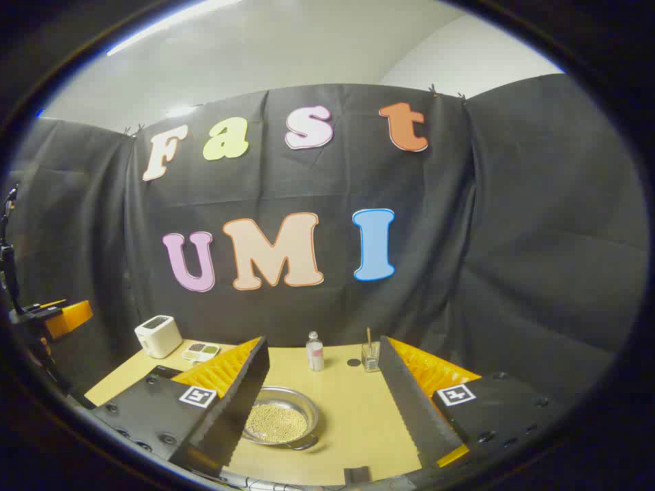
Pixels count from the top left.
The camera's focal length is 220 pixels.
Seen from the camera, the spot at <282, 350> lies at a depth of 85.0cm.
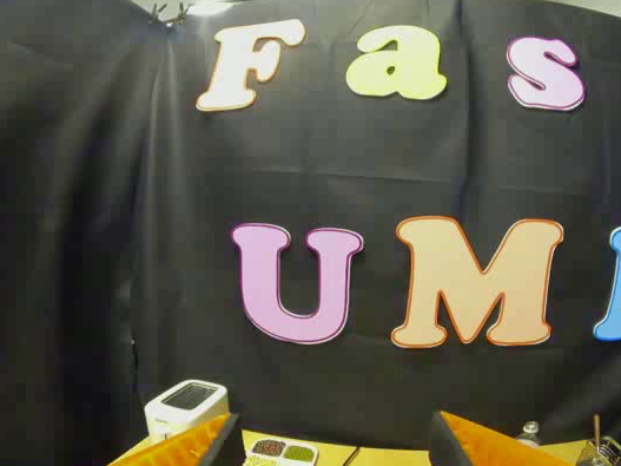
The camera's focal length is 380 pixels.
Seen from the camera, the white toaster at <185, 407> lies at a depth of 67.3cm.
